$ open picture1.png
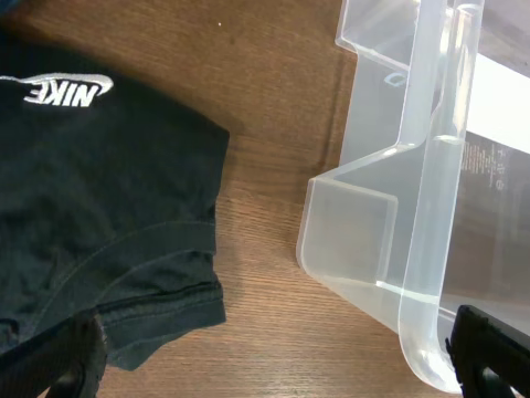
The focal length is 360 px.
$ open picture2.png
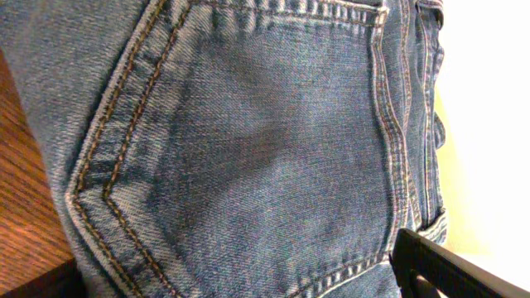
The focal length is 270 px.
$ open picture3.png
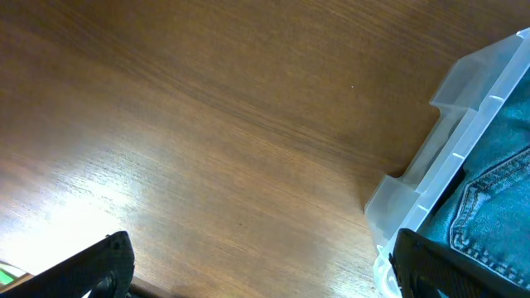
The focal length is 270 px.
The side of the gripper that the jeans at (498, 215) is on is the right.
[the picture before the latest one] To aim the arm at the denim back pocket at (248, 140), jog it 5 millimeters left and 32 millimeters up.
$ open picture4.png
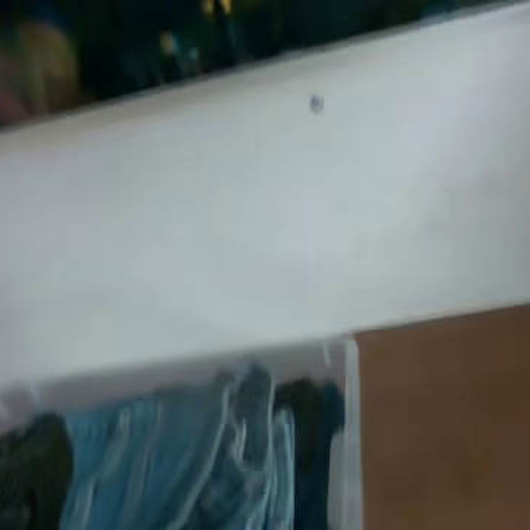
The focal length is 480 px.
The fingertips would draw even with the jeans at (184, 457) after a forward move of 192 millimeters.
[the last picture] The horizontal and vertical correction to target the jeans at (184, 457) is 86 millimeters left and 209 millimeters down.
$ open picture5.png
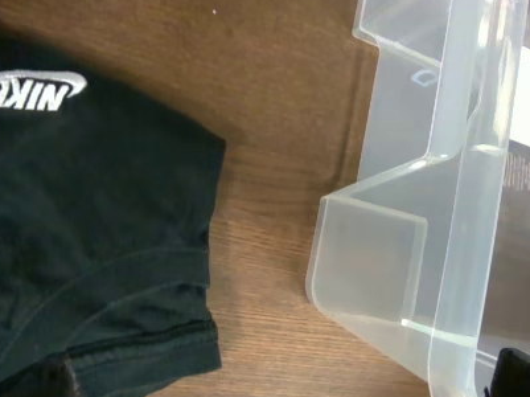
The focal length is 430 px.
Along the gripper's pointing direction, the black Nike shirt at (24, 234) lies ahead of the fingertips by 78 millimeters.
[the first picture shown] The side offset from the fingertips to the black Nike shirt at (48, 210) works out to 107 millimeters left.
